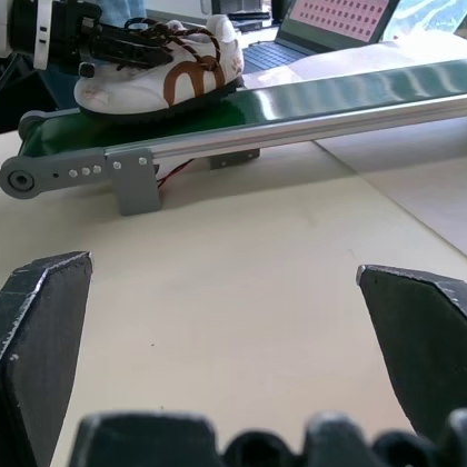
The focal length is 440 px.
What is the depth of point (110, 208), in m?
0.417
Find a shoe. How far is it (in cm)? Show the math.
Pixel: (126, 93)
Endpoints: (96, 72), (242, 66)
Apparent size = sqrt((242 - 96)**2 + (72 - 66)**2) = 146 px
Physical size ~ 13.1 cm
Depth = focal length * physical size / apparent size = 440 * 13.1 / 146 = 39.5 cm
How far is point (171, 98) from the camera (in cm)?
37.9
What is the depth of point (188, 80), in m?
0.380
